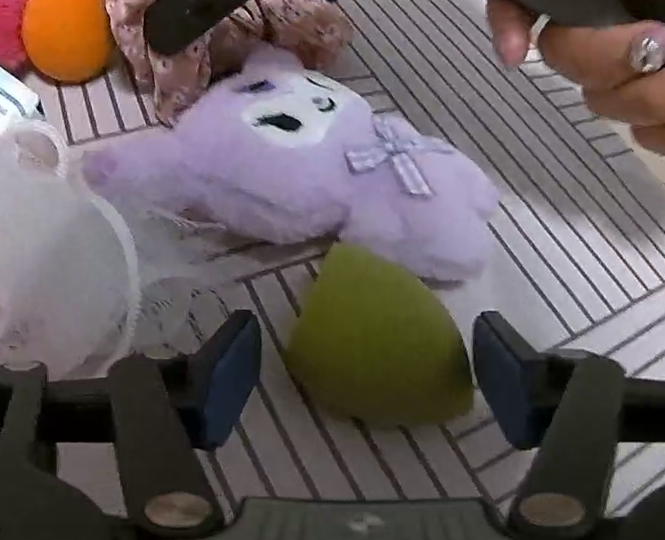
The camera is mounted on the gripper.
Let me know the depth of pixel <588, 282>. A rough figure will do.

~8 in

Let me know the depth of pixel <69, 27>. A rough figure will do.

~8 in

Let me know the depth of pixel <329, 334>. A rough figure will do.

~6 in

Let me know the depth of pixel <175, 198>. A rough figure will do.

~6 in

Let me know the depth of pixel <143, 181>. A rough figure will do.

~6 in

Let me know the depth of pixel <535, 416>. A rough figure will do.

~4 in

